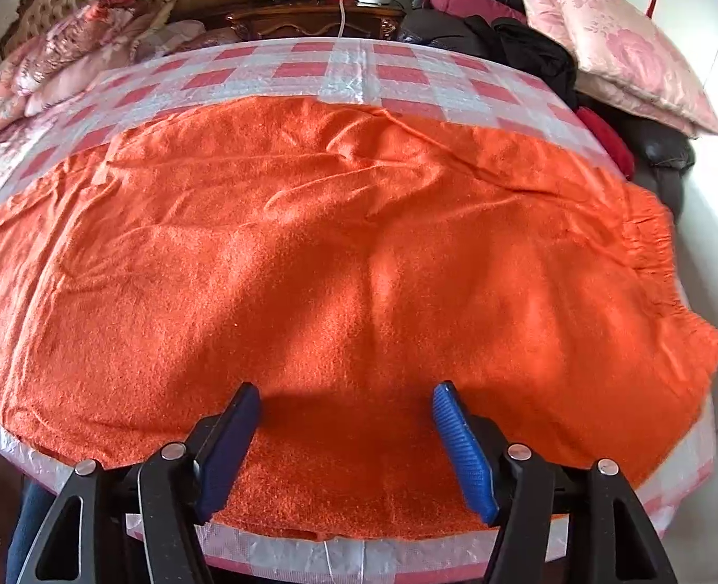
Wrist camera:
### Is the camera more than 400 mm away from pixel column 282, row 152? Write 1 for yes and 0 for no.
0

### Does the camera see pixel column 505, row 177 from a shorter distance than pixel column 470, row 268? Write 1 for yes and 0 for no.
0

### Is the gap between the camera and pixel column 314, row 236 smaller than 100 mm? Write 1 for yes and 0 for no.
0

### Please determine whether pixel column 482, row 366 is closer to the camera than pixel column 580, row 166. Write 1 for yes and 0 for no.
1

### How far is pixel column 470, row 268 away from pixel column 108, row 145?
Around 312 mm, point to point.

